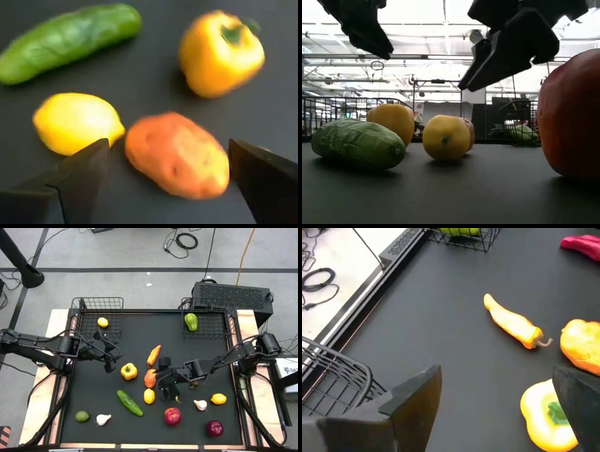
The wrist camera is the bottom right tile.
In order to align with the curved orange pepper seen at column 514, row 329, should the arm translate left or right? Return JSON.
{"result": "right"}
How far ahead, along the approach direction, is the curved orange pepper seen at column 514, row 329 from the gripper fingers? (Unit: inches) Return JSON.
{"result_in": 8.0}
